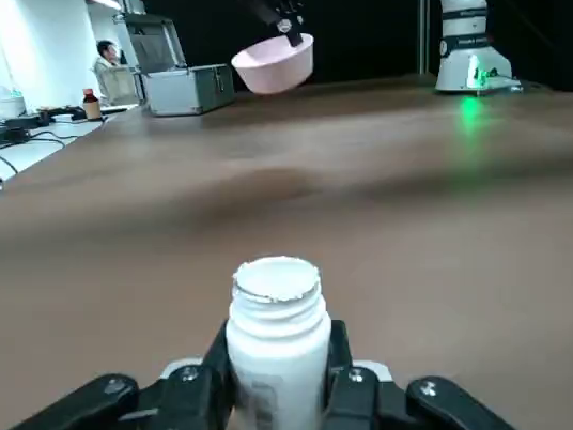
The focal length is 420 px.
Please tell me the depth of pixel (x=118, y=256) as seen from the camera.

376 mm

Estimate the distance from the camera to pixel (x=385, y=1).

1606 mm

Depth estimate for pixel (x=552, y=31), please.

992 mm

